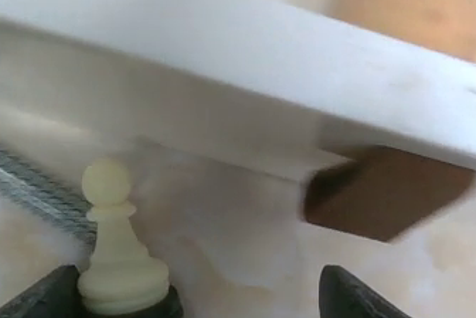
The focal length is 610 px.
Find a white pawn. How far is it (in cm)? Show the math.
Pixel: (126, 280)
Endpoints: (82, 179), (135, 311)
Size in the image = √((135 - 82)² + (311 - 179)²) = 142 px
Actual size ≈ 3.3 cm
Distance = focal length · actual size / size in the image = 610 · 3.3 / 142 = 14.2 cm
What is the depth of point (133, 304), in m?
0.139
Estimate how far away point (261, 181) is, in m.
0.164
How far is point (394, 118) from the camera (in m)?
0.090
